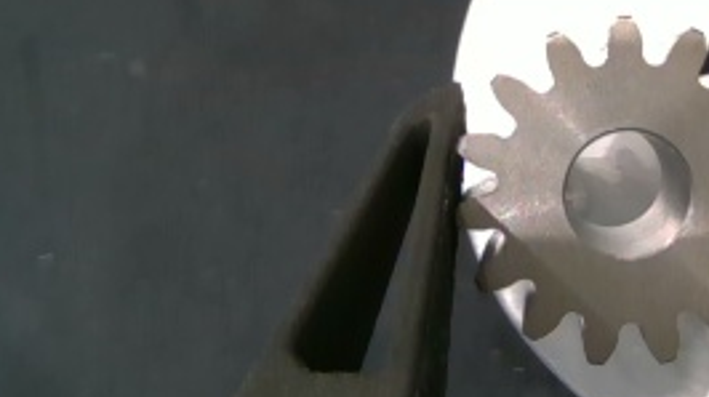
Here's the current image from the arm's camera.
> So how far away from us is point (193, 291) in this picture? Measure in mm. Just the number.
183
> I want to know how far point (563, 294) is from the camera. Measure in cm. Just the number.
10.0
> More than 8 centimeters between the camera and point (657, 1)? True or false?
true
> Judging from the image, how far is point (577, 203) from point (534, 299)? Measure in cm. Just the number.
1.5
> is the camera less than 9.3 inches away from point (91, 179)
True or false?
true
